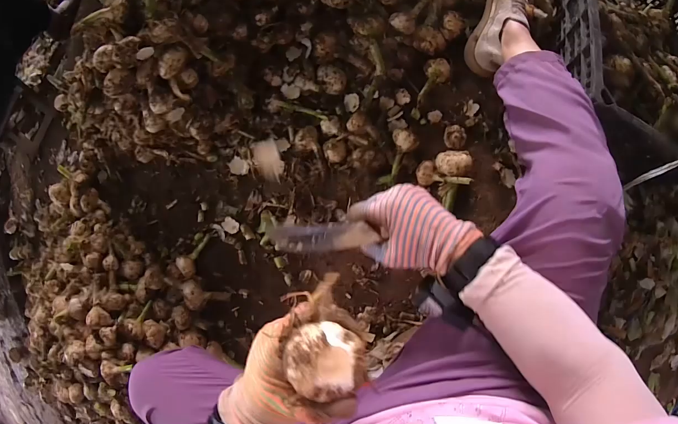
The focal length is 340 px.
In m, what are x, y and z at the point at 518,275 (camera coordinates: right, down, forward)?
(0.164, 0.054, 0.276)

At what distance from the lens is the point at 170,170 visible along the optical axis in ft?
2.224

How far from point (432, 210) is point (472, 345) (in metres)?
0.153

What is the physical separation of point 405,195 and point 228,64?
0.391 metres

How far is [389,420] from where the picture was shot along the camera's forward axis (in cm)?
26.5

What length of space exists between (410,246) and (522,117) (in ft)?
0.773

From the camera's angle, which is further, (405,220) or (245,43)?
(245,43)

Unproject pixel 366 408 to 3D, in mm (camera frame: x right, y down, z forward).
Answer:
(27, 200, 306)

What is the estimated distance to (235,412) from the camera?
0.219 meters

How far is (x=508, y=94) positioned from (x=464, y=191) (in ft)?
0.624

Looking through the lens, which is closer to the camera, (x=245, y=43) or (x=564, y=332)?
(x=564, y=332)

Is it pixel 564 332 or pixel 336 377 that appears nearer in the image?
pixel 336 377

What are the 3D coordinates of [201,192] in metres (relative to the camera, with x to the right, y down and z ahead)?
(-0.286, -0.048, 0.671)

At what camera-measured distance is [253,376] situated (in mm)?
208

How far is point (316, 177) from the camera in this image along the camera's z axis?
62.1 cm

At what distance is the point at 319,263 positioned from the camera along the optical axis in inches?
24.99

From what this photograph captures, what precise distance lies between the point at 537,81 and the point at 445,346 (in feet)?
1.187

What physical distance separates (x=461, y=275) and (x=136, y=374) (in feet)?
1.410

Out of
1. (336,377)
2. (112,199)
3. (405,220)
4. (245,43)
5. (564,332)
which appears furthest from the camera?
(112,199)

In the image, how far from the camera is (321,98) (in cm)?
61.1

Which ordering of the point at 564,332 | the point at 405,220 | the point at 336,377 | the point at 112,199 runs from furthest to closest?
the point at 112,199
the point at 405,220
the point at 564,332
the point at 336,377

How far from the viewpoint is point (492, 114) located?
55.1 cm

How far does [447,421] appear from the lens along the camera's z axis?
221mm
